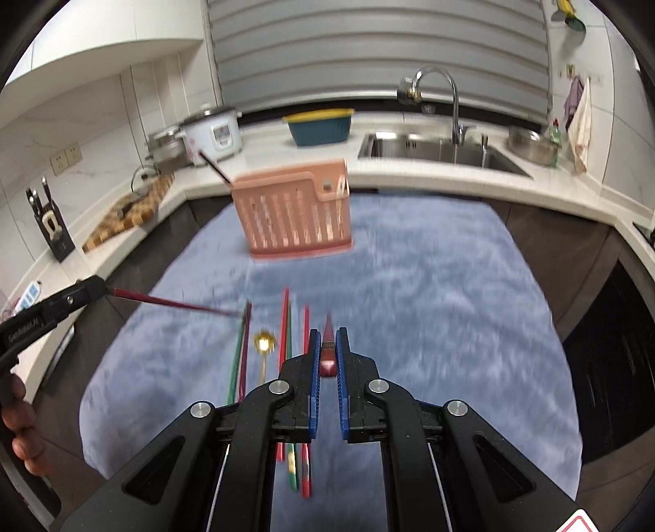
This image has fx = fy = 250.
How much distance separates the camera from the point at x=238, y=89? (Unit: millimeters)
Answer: About 979 mm.
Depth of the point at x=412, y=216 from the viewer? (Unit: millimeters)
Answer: About 501 mm.
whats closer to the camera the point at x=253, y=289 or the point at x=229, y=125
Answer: The point at x=253, y=289.
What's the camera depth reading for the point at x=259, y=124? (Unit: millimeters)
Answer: About 1141 mm.
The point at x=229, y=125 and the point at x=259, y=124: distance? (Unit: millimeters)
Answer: About 371 mm.
